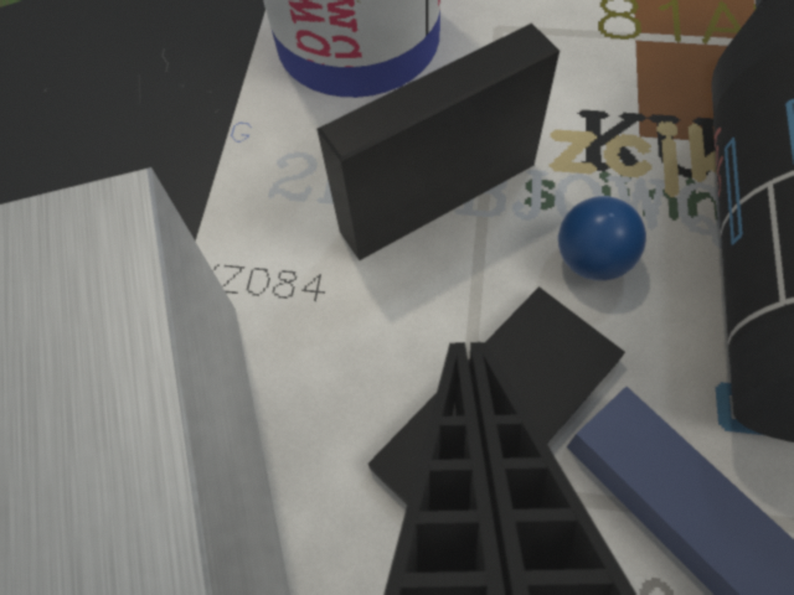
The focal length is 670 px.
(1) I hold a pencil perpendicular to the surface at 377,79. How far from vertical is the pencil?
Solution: 90 deg
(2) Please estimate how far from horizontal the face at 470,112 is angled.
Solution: 90 deg
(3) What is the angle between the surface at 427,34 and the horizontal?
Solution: 89 deg
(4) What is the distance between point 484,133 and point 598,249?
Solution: 1.8 in
